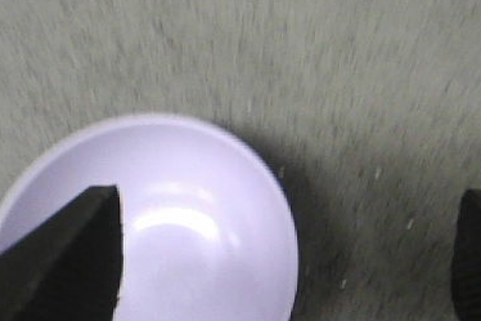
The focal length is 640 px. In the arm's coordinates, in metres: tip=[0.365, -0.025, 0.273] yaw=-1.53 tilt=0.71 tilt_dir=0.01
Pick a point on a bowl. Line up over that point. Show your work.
Bowl: pixel (210, 240)
Spot straight below the gripper: (272, 275)
Offset right in the image ≈ -0.029 m
Offset up in the image ≈ 0.017 m
Image right, in the arm's axes = (cos(yaw), sin(yaw)) = (cos(-1.53), sin(-1.53)) = (0.041, -0.999)
Image up, in the arm's axes = (-sin(yaw), cos(yaw)) = (0.999, 0.041)
Move = offset right × image right + offset up × image up = -0.029 × (0.041, -0.999) + 0.017 × (0.999, 0.041) = (0.016, 0.030) m
Target = tip + move = (0.365, -0.025) + (0.016, 0.030) = (0.381, 0.005) m
Distance to move = √(0.016² + 0.030²) = 0.034 m
Lined up to begin with (within 0.02 m)? 0.034 ≥ 0.02, so no
